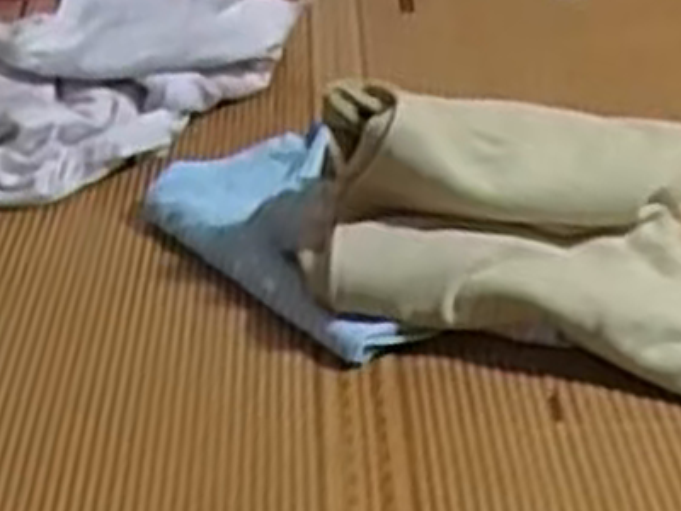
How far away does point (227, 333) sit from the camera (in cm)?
79.0

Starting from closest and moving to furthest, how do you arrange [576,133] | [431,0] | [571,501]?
[571,501] → [576,133] → [431,0]

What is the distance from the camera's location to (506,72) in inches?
42.37

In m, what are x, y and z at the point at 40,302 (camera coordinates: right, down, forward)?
(-0.188, 0.029, 0.846)

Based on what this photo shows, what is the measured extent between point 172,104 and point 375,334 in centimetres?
33.2

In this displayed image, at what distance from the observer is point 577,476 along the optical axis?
0.670m

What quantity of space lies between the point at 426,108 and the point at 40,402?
26.9cm

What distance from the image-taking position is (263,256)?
81.0cm

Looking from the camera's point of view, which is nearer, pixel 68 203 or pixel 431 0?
pixel 68 203

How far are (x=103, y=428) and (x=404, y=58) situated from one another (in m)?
0.483

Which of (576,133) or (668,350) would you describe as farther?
(576,133)

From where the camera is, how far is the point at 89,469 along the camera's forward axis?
69.7 centimetres

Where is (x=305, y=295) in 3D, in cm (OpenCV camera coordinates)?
(-2.0, 2.3, 77.0)

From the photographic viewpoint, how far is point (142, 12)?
107.7 cm

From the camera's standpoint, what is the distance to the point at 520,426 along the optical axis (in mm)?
703

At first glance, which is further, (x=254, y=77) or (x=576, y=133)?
(x=254, y=77)

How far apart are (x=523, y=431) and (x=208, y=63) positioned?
43.0cm

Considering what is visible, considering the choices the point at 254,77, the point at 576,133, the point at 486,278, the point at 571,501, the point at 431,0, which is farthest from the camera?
the point at 431,0

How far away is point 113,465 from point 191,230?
0.209 meters

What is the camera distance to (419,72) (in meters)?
1.086

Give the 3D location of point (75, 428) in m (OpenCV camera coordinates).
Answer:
(-0.142, 0.093, 0.727)

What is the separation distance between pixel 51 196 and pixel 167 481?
31.4 centimetres

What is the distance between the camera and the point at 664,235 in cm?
79.9
